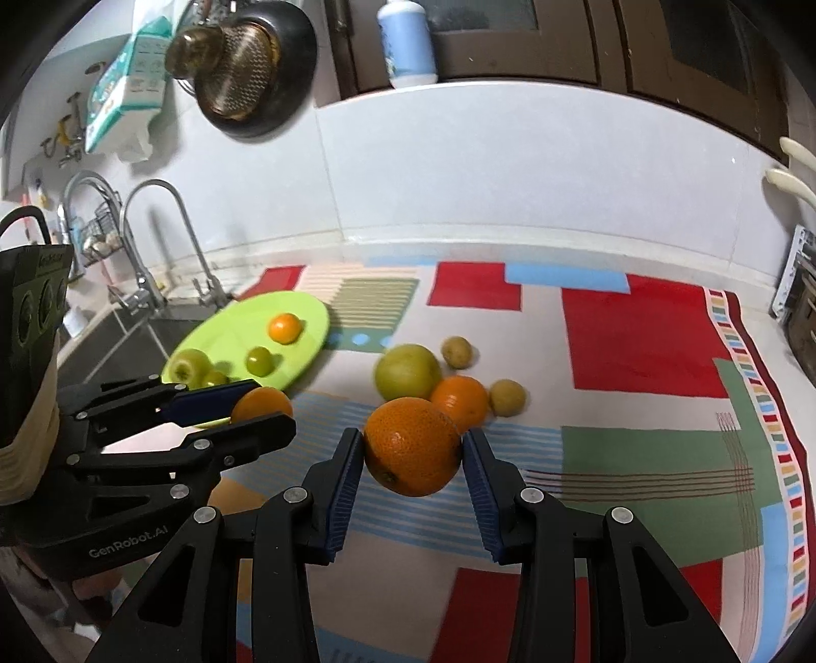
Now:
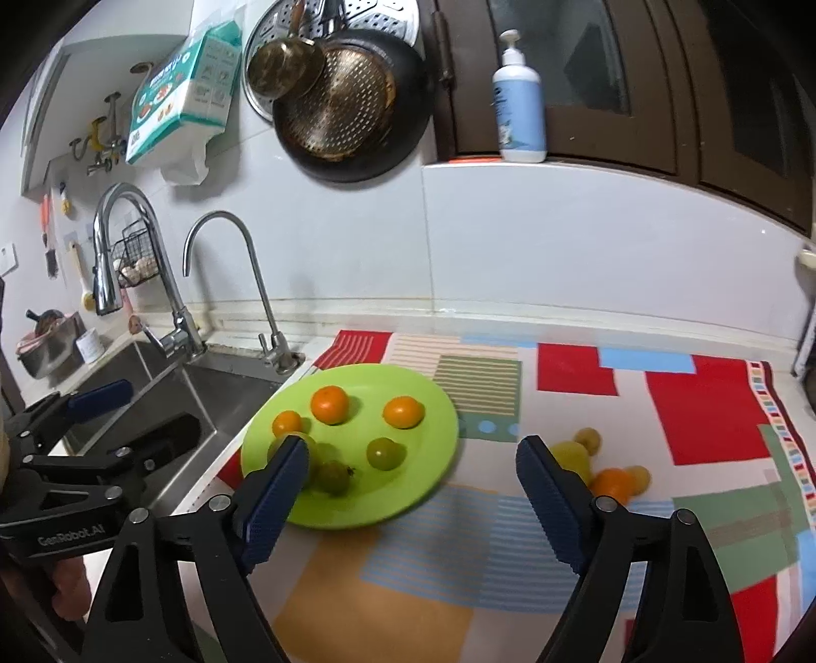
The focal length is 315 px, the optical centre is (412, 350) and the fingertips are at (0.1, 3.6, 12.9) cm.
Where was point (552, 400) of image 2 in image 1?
[439, 314]
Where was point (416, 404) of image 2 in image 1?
[296, 320]
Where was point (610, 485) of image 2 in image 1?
[450, 392]
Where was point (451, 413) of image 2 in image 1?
[324, 326]
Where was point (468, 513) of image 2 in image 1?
[313, 418]
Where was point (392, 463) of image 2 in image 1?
[266, 370]
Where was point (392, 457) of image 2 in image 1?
[267, 365]
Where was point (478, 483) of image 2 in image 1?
[333, 390]
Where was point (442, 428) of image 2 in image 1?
[311, 339]
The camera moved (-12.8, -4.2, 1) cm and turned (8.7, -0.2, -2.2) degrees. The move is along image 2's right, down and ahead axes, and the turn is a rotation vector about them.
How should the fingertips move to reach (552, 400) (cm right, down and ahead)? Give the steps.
In image 1: (439, 314)
Lens distortion: too large to triangulate
Depth by eye ≈ 32.8 cm
Right of the camera ≈ 15.7 cm
Down from the camera ≈ 5.6 cm
From the fingertips = (right, down, depth) - fingertips = (15.7, 5.6, 32.8) - (0.1, 3.6, 12.9) = (15.6, 2.0, 19.9) cm
Would the fingertips close on that exact spot? no
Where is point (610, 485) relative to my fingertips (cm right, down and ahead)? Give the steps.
In image 1: (450, 392)
Lens distortion: too large to triangulate
Depth by eye ≈ 18.8 cm
Right of the camera ≈ 15.0 cm
Down from the camera ≈ 10.2 cm
From the fingertips = (right, down, depth) - fingertips = (15.0, 10.2, 18.8) - (0.1, 3.6, 12.9) = (14.9, 6.6, 5.9) cm
Would the fingertips close on that exact spot? no
